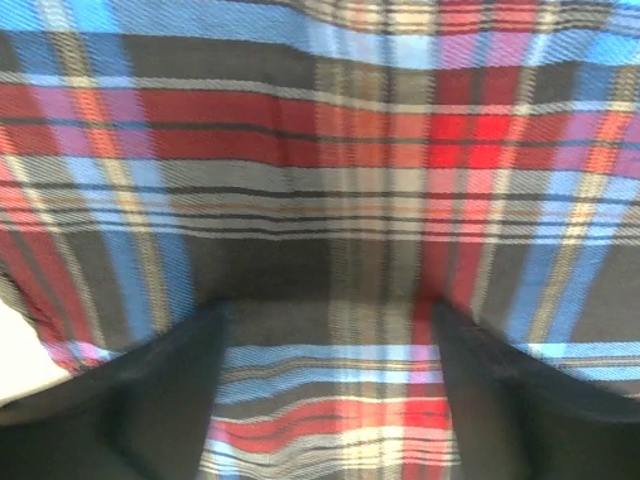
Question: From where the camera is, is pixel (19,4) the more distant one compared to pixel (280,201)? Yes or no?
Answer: no

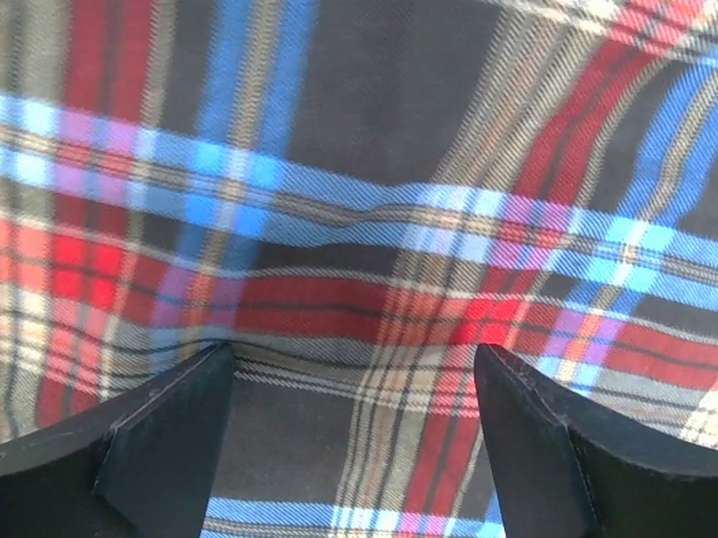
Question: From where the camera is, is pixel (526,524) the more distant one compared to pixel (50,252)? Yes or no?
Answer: no

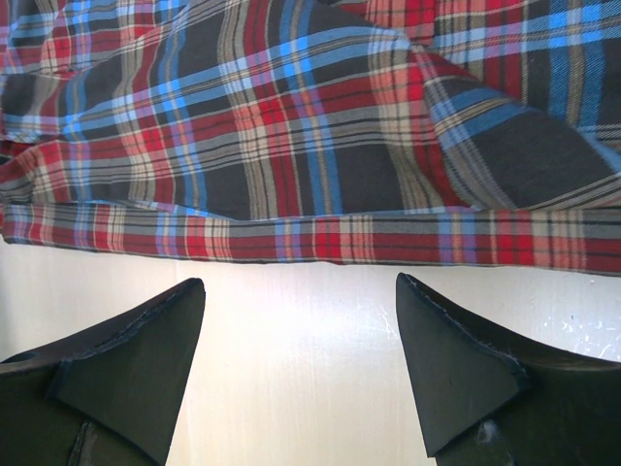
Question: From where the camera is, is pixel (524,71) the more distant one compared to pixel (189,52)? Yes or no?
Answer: no

